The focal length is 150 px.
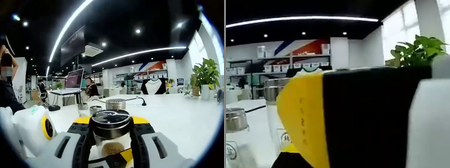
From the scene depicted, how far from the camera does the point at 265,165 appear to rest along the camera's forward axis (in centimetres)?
17.2

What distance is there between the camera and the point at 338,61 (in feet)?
17.303

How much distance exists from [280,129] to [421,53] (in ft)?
2.568

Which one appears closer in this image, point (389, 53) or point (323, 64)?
point (389, 53)

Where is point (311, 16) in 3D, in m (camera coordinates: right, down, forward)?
(-0.770, -1.828, 3.628)

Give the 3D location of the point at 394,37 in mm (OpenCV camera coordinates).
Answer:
(1522, -1276, 3603)

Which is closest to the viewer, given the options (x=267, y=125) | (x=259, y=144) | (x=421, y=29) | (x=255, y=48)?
(x=259, y=144)

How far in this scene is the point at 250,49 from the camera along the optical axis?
4814mm

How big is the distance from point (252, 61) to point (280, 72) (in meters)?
1.644

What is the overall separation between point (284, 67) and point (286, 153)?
529.3cm

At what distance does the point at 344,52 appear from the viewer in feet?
17.527

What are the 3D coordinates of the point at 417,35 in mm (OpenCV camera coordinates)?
(495, -309, 782)

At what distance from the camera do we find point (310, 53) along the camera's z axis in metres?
5.160

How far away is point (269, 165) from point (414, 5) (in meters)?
3.576

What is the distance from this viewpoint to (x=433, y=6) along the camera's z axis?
2.027m

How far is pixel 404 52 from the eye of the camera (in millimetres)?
778

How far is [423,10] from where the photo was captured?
2326mm

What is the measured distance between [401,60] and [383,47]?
143.23 inches

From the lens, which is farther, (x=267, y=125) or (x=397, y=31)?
(x=397, y=31)

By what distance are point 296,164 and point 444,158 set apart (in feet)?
0.249

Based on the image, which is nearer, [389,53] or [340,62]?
[389,53]

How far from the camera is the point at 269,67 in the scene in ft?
16.050

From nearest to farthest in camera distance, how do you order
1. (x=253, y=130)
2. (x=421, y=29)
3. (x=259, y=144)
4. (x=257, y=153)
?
(x=257, y=153) < (x=259, y=144) < (x=253, y=130) < (x=421, y=29)
